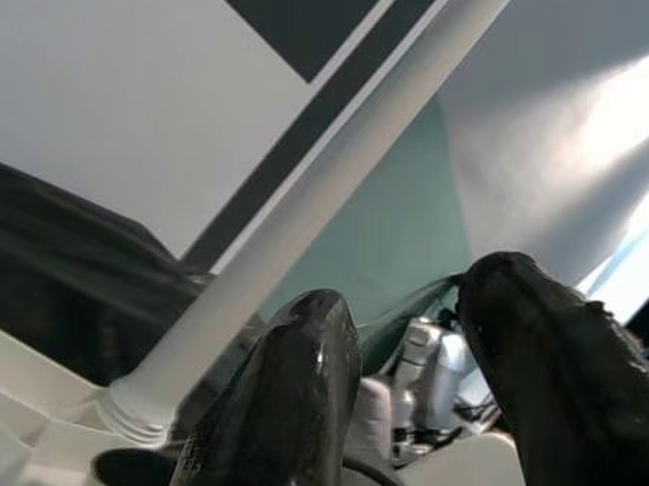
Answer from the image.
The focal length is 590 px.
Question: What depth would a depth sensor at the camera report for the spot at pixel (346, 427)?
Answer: 8.3 cm.

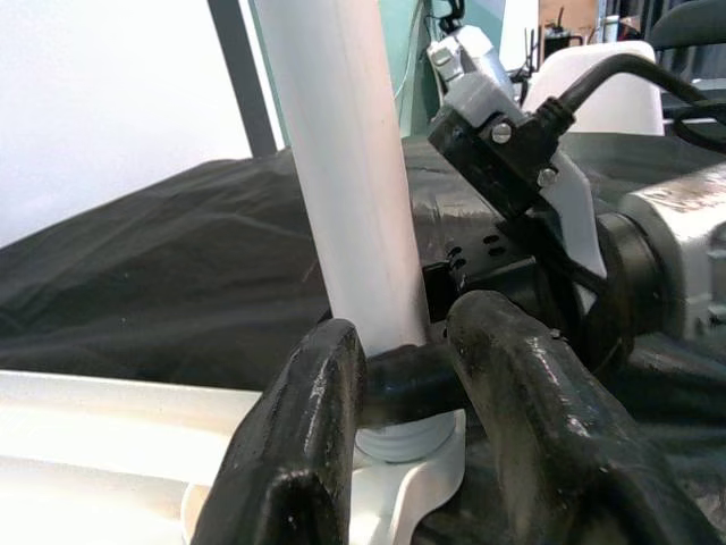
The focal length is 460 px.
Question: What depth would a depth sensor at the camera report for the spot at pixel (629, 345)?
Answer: 15.0 cm.

